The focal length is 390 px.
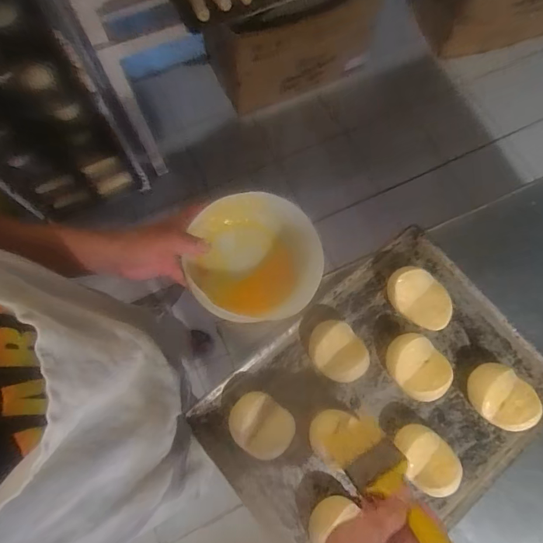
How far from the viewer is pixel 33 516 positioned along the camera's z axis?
23.8 centimetres

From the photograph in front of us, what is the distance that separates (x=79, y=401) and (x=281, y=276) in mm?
306

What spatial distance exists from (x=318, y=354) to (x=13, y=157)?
107.0 centimetres

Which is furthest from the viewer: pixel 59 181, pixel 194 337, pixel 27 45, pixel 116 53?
pixel 194 337

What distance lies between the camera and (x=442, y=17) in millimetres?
1670

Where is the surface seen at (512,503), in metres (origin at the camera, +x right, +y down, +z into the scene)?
(0.319, 0.308, 0.521)

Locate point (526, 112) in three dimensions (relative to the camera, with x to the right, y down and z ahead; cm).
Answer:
(109.3, -68.0, 168.5)

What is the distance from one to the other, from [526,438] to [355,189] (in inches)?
46.20

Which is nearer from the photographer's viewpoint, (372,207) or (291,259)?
(291,259)

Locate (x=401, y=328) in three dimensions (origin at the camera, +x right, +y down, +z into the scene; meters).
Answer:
(0.194, 0.085, 0.584)

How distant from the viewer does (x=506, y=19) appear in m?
1.67

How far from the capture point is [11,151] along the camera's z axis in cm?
109.2

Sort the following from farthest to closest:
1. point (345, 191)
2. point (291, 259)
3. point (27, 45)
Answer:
point (345, 191)
point (27, 45)
point (291, 259)

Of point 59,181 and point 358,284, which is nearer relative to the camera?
point 358,284

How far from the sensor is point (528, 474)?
53.4cm

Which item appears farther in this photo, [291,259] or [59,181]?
[59,181]

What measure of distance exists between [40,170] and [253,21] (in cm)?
91.5

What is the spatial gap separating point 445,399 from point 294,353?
222mm

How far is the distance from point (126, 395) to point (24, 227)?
0.22m

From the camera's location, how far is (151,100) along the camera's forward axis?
1.69 meters

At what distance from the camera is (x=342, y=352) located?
0.53m

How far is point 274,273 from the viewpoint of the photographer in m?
0.52

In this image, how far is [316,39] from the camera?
4.505 feet
